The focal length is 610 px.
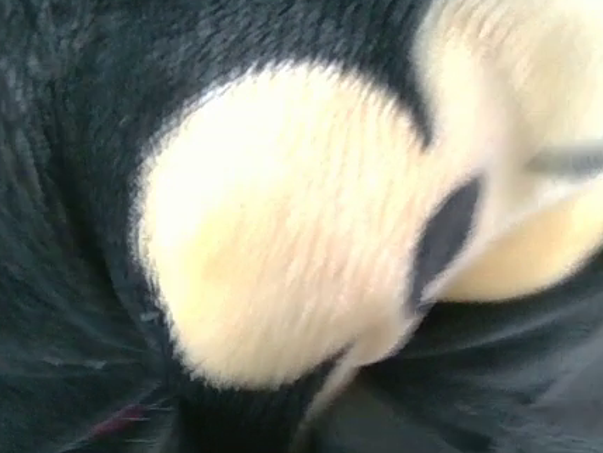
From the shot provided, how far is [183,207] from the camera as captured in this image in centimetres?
9.3

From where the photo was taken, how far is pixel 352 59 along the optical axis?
0.094m

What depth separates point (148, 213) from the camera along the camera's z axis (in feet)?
0.306

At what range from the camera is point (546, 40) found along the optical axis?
4.01 inches

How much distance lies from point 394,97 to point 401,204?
0.016m

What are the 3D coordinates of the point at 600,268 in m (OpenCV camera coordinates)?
(0.063, 0.009, 0.129)

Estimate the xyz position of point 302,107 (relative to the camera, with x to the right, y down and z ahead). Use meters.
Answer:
(0.000, -0.018, 0.092)

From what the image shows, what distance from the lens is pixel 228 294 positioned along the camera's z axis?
3.70 inches

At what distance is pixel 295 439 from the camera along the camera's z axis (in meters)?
0.099

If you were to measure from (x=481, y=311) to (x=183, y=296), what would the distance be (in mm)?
64

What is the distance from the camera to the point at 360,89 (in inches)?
3.69

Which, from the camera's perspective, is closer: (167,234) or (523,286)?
(167,234)

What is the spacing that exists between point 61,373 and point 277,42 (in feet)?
0.251

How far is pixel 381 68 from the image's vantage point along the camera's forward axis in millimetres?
94

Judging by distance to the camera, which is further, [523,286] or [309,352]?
[523,286]

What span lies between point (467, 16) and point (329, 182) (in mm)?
34

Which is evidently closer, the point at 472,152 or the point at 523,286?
the point at 472,152

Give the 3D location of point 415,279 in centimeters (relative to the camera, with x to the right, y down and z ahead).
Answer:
(1.9, 0.9, 10.0)

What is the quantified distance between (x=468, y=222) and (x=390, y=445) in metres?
0.042

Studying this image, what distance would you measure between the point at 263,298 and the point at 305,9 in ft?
0.146

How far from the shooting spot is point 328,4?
9.3 centimetres
